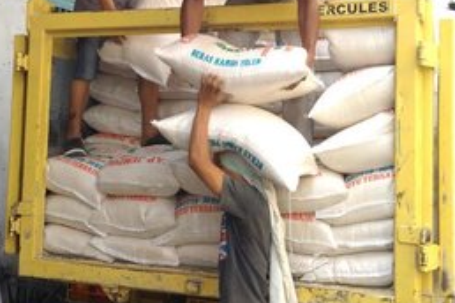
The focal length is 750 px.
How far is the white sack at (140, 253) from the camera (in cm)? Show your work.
Edge pixels: (91, 245), (178, 255)
Actual span ≈ 38.8 cm
Apparent span = √((178 - 91)² + (255 - 245)²) = 88 px
Depth = focal length × actual span / apparent span = 750 × 38.8 / 88 = 330.7 cm
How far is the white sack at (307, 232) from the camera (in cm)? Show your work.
Edge pixels: (285, 238), (334, 238)
Actual span ≈ 19.4 cm
Apparent span = 334 - 285 = 49 px
Depth = focal length × actual span / apparent span = 750 × 19.4 / 49 = 296.9 cm
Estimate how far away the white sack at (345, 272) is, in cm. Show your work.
Edge pixels: (299, 277), (393, 277)
Actual span ≈ 36.9 cm
Apparent span = 393 - 299 = 94 px
Depth = focal length × actual span / apparent span = 750 × 36.9 / 94 = 294.4 cm
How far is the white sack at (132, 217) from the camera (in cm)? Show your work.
Edge pixels: (93, 215), (175, 218)
Actual span ≈ 36.5 cm
Apparent span = √((175 - 93)² + (218 - 215)²) = 82 px
Depth = focal length × actual span / apparent span = 750 × 36.5 / 82 = 333.8 cm
